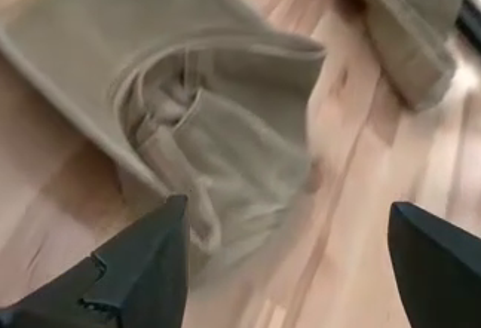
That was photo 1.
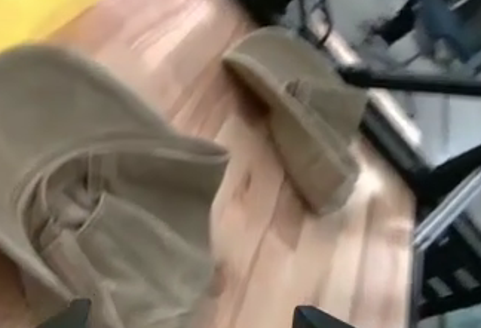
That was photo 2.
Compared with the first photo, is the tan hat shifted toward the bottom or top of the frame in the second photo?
bottom
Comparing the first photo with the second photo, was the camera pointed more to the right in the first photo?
no
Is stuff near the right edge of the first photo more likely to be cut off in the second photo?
no
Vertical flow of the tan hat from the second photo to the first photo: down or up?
up
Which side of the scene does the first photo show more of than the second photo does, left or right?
left
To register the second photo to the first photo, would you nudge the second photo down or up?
up
